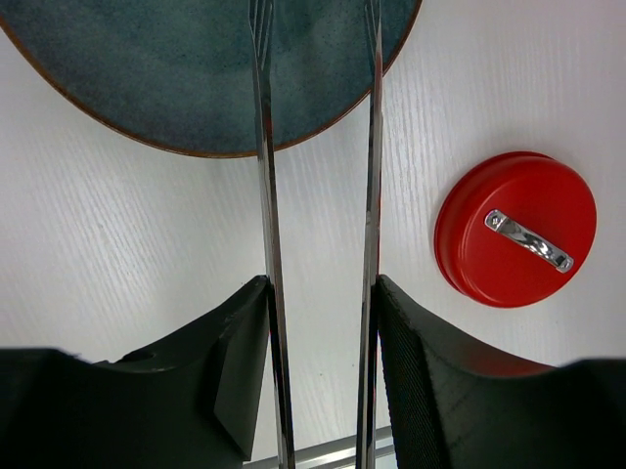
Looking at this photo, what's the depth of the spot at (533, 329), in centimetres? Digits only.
30.4
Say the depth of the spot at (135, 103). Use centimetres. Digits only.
19.5
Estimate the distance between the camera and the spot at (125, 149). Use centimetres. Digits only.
21.9
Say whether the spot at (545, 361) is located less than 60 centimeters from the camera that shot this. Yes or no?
yes
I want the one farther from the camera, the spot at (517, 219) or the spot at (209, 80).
spot at (517, 219)
